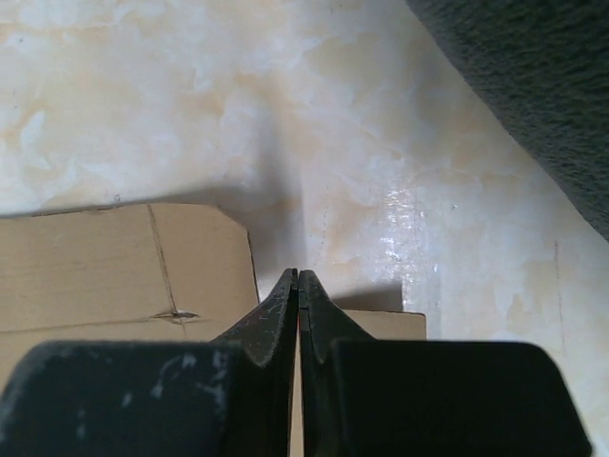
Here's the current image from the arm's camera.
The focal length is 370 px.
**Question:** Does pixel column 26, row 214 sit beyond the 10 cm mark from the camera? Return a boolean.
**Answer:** True

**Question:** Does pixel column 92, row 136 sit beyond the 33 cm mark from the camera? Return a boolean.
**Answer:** False

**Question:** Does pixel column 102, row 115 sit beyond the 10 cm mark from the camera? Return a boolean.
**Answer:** True

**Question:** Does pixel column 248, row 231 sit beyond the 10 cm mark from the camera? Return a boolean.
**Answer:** True

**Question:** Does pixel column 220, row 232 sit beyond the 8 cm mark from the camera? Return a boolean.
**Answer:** True

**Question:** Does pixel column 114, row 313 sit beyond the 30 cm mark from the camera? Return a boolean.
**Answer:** False

